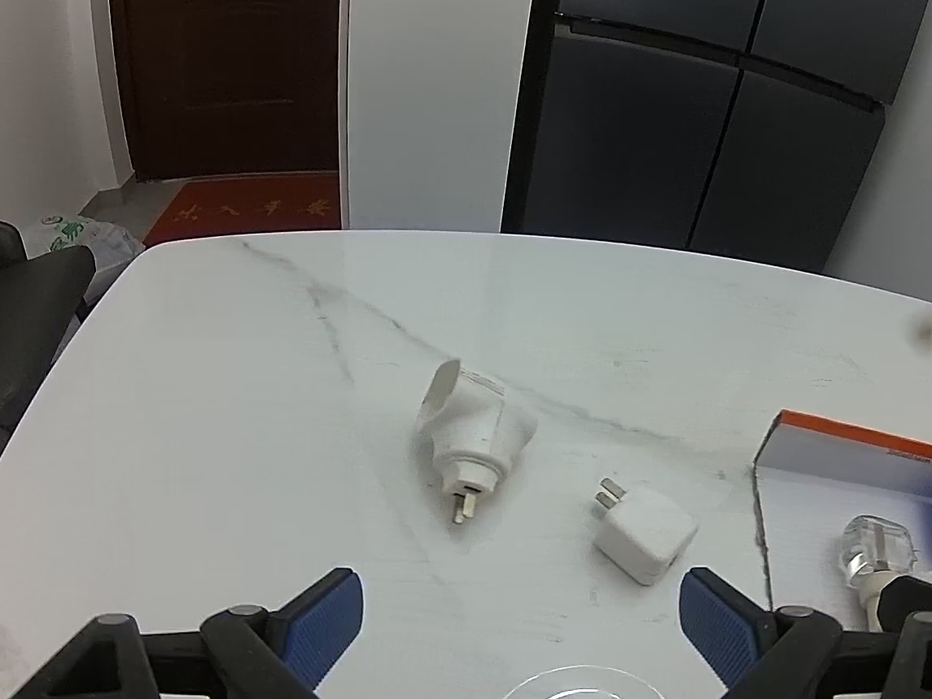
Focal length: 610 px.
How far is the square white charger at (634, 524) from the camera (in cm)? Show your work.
Real size ≈ 4.3 cm
Edges: (609, 556), (660, 493)
Size in pixels = √((660 − 609)² + (556 − 493)²) = 81 px
Depth = focal length × real size ÷ size in pixels = 610 × 4.3 ÷ 81 = 32.4 cm
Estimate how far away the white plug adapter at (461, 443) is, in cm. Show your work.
Real size ≈ 5.6 cm
Edges: (418, 417), (510, 474)
Size in pixels = √((510 − 418)² + (474 − 417)²) = 108 px
Depth = focal length × real size ÷ size in pixels = 610 × 5.6 ÷ 108 = 31.6 cm
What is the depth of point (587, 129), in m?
1.150
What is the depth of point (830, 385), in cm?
44.8
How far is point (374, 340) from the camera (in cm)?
40.4
